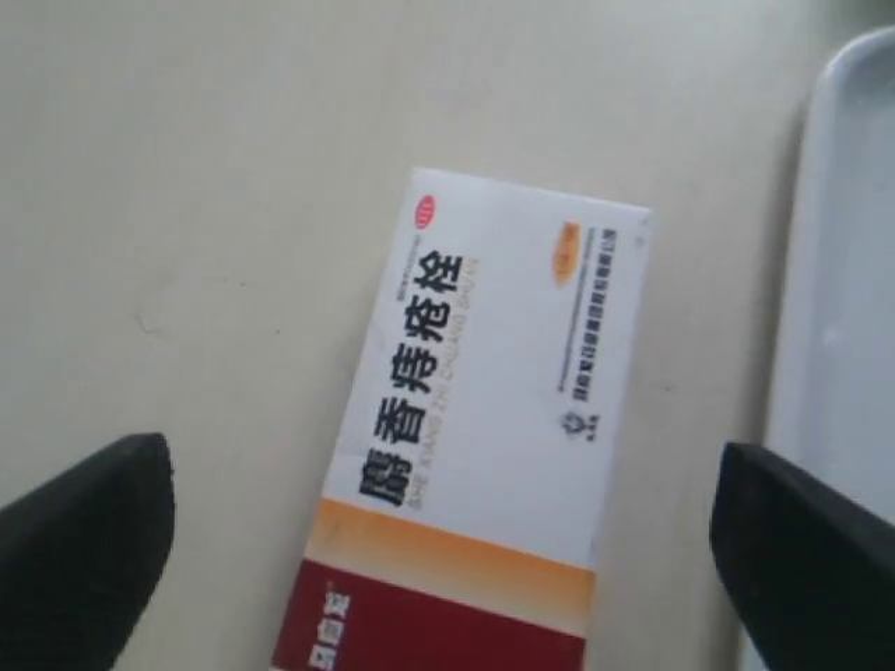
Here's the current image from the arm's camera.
[request] How deep is the tray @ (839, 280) relative to the fingertips, in the gripper's pointing direction (cm)?
[reply] approximately 6.8 cm
[request] Question for the scene: gripper goes 0.8 cm ahead in its facing direction — is the box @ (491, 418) still beyond it?
[reply] yes
[request] In the gripper frame, what's the up/down move from the current aim to the tray (cm)?
[reply] up by 1.5 cm
